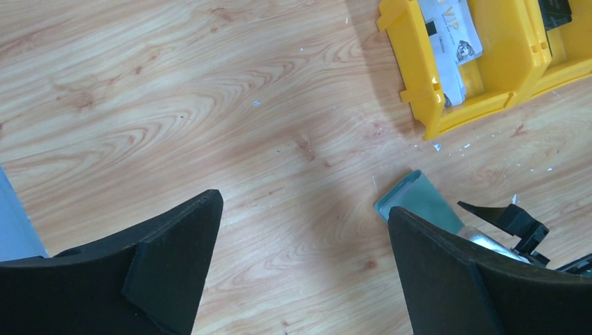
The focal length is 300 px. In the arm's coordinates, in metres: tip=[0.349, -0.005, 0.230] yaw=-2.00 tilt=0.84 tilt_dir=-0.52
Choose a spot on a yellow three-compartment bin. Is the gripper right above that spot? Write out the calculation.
Yellow three-compartment bin: at (516, 71)
Going straight down, the gripper lands at: (284, 179)
Offset right in the image ≈ 0.249 m
Offset up in the image ≈ 0.125 m
Image right, in the arm's axes = (cos(yaw), sin(yaw)) = (cos(-2.00), sin(-2.00)) = (-0.416, -0.909)
Image up, in the arm's axes = (-sin(yaw), cos(yaw)) = (0.909, -0.416)
Move = offset right × image right + offset up × image up = 0.249 × (-0.416, -0.909) + 0.125 × (0.909, -0.416) = (0.010, -0.278) m
Target = tip + move = (0.349, -0.005) + (0.010, -0.278) = (0.359, -0.283) m
Distance to move = √(0.010² + (-0.278)²) = 0.278 m
Lined up (within 0.02 m)? 0.278 ≥ 0.02, so no
